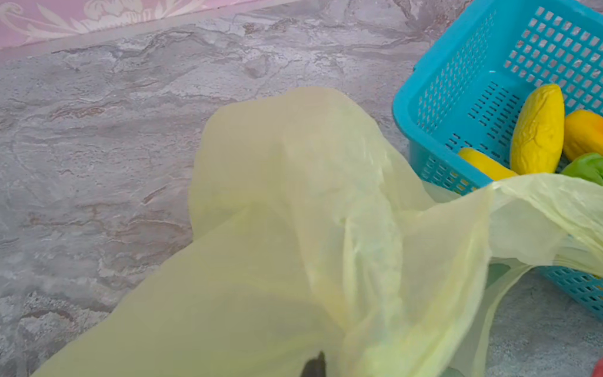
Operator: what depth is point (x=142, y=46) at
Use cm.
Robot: Roughly 48.1cm.
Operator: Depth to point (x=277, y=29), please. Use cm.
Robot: Roughly 50.0cm.
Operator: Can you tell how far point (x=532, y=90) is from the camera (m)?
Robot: Roughly 0.455m.
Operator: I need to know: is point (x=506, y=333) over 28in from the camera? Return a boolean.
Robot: False
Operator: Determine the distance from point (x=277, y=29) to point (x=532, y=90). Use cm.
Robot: Roughly 32.8cm.
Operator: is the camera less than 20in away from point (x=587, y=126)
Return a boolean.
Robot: True
